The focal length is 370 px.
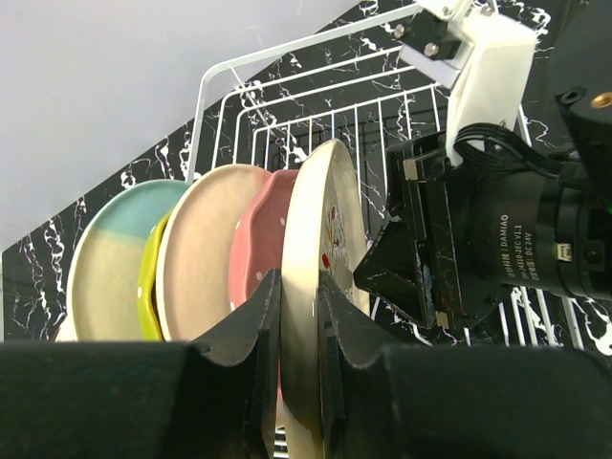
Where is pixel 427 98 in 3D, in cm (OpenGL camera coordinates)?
(14.5, 16.1, -44.6)

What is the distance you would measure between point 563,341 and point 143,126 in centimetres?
58.7

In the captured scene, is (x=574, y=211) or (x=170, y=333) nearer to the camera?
(x=574, y=211)

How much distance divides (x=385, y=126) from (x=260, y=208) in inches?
10.53

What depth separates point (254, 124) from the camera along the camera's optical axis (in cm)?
53.3

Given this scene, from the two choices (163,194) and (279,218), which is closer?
(279,218)

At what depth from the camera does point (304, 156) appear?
48.2 cm

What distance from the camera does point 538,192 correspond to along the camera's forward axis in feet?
0.49

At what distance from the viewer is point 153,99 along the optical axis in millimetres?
536

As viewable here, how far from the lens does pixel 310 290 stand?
12.5 centimetres

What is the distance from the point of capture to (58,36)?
16.68 inches

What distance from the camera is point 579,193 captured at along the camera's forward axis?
13.8 centimetres

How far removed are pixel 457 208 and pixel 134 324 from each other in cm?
24.3

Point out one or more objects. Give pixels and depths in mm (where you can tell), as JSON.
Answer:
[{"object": "cream-blue plate", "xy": [104, 257], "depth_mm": 276}, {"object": "yellow-green plate", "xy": [148, 288], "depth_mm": 243}, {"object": "pink dotted plate", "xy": [269, 206], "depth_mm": 259}, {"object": "red sprig motif", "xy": [326, 260]}, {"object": "plain peach plate", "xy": [206, 238], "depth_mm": 261}]

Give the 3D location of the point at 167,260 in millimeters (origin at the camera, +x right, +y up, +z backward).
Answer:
(-89, -17, -236)

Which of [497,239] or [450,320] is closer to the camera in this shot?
[497,239]

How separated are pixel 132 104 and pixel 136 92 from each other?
0.071ft

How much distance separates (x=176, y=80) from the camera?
0.53 metres
